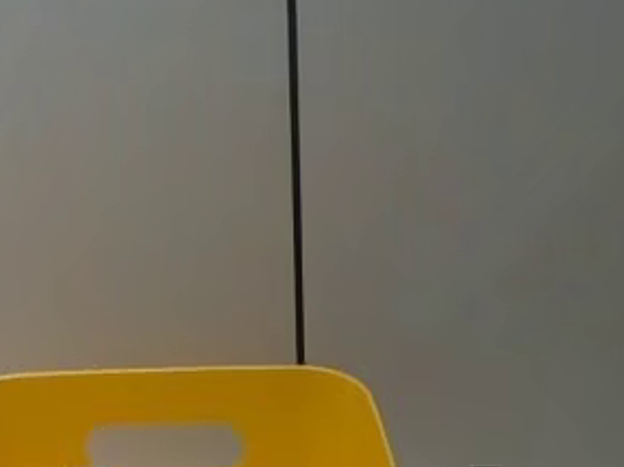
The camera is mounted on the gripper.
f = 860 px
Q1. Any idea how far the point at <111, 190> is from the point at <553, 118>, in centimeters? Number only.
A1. 22.0

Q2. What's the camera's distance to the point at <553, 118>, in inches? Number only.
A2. 16.9

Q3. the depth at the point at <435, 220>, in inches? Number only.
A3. 17.6

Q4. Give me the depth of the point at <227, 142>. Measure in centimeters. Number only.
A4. 42.9

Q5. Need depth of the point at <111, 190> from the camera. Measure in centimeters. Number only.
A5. 43.5

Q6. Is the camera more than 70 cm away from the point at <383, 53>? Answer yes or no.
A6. no

